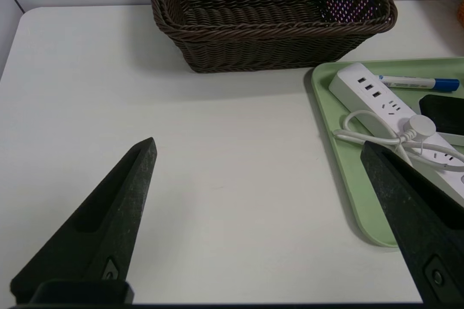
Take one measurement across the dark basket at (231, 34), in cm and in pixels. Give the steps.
Real span ≈ 24.4 cm
Edges: (168, 36), (371, 36)
Span in pixels = 371 - 168 = 203 px
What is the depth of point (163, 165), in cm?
32.6
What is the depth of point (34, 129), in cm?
33.7
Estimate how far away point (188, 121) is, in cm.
35.8
